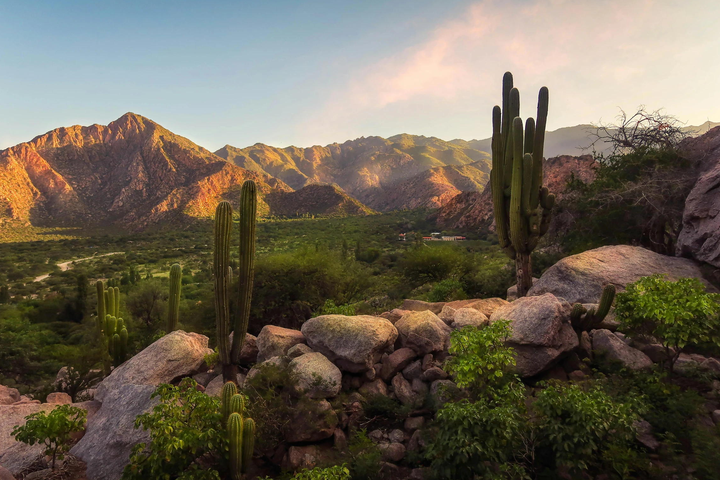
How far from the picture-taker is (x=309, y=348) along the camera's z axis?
6746mm

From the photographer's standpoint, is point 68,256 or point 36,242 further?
point 36,242

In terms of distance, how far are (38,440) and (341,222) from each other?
6473cm

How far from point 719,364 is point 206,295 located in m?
14.3

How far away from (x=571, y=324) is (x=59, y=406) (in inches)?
336

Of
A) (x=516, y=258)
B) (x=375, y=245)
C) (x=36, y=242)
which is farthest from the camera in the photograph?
(x=36, y=242)

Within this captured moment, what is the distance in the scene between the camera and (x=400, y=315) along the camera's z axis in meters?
8.06

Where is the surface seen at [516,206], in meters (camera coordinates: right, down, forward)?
(4.18, -0.88, 9.48)

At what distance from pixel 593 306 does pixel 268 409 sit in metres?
6.41

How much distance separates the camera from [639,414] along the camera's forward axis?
185 inches

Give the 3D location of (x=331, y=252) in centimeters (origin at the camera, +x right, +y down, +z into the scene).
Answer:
(-132, 56, 1646)

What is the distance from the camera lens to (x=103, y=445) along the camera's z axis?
5.12 meters

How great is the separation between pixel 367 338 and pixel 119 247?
2260 inches

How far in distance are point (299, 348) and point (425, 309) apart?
11.5 ft

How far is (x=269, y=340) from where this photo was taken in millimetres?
7162

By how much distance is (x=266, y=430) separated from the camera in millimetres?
5072

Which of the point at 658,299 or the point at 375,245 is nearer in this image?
the point at 658,299

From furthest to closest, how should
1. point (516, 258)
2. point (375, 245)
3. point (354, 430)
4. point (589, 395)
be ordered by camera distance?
point (375, 245), point (516, 258), point (354, 430), point (589, 395)

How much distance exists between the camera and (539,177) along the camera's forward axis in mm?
9756

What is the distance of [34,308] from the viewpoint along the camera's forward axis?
2147cm

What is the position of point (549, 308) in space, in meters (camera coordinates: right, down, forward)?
(3.27, 1.18, 6.14)

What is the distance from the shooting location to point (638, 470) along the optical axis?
4.03m

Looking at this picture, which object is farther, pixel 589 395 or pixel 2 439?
pixel 2 439
